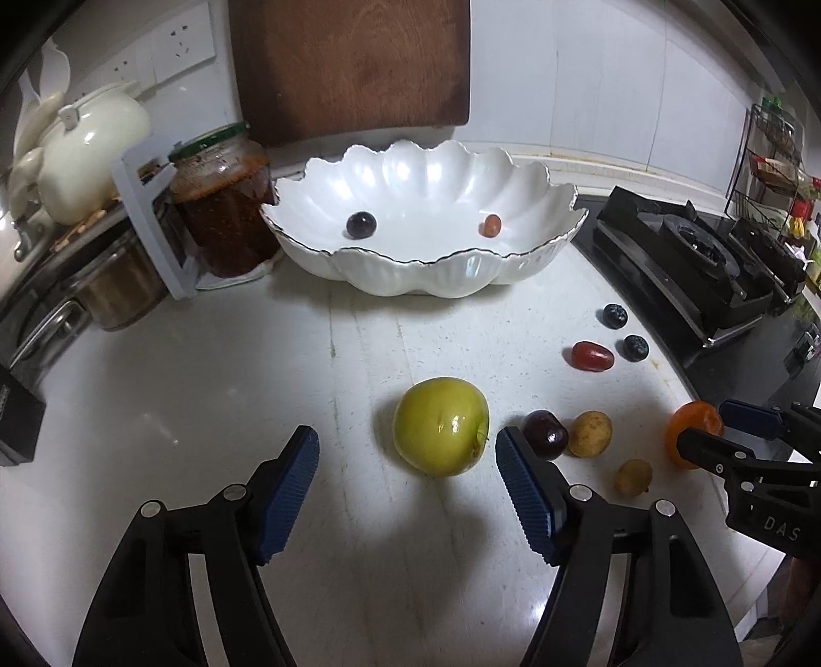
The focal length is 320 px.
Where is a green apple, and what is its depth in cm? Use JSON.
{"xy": [443, 417], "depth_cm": 13.1}
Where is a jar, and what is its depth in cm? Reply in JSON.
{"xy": [220, 186], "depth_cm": 20.4}
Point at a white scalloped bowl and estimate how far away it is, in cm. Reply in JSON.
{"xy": [429, 200], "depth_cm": 34.1}
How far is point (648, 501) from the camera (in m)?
0.129
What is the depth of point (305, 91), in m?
0.247
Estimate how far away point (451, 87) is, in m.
0.270
